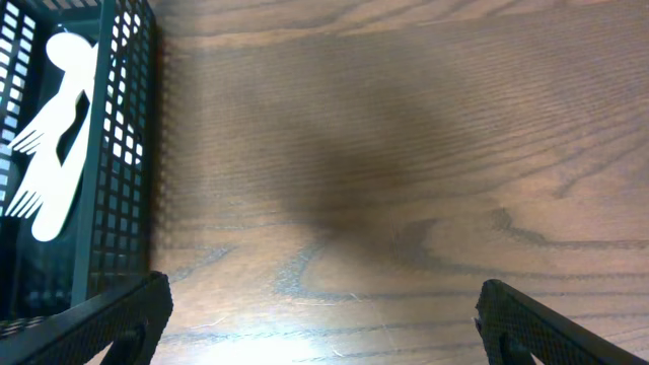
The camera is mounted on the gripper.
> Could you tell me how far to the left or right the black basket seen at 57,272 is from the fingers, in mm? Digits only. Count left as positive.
204
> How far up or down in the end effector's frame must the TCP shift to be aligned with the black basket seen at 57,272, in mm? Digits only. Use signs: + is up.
-97
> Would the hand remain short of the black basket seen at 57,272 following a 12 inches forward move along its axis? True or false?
false
